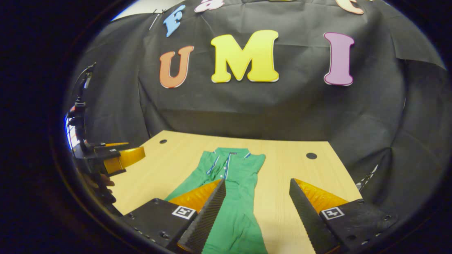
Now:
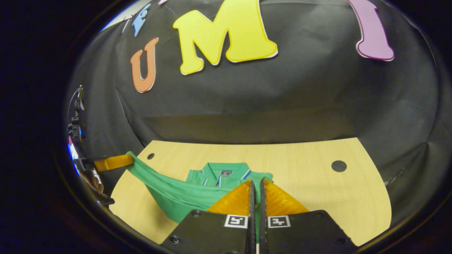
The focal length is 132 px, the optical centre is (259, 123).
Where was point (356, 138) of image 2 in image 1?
[327, 142]
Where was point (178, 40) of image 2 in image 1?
[214, 55]
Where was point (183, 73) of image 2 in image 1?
[213, 80]
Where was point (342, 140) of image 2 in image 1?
[316, 142]
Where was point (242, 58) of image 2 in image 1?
[257, 79]
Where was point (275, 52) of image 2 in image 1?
[277, 79]
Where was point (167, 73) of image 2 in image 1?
[198, 77]
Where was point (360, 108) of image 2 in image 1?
[329, 118]
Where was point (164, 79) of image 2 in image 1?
[193, 81]
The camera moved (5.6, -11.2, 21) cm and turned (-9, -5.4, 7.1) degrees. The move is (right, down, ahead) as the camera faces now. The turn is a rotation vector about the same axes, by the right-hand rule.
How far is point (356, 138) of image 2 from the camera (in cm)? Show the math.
Same point in image 1: (327, 142)
Lens distortion: too large to triangulate
Depth by eye ≈ 44.1 cm
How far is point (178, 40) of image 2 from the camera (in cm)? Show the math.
Same point in image 1: (214, 55)
Lens distortion: too large to triangulate
Depth by eye ≈ 30.8 cm
